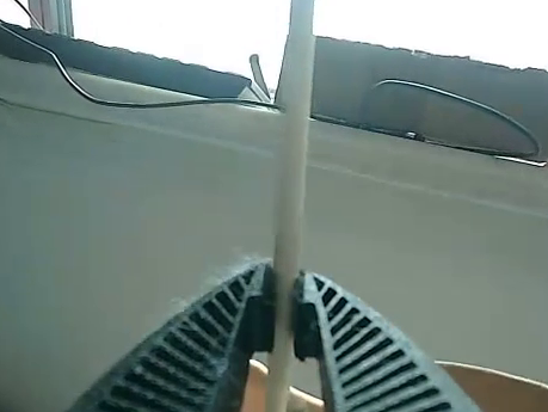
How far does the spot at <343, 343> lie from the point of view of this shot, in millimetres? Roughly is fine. 102 mm
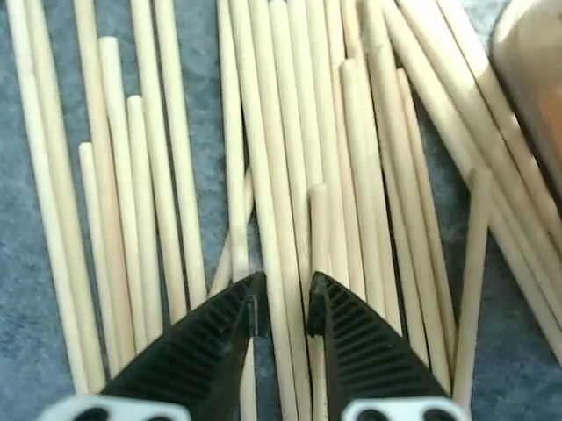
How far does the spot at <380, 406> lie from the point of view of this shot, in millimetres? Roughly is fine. 73 mm
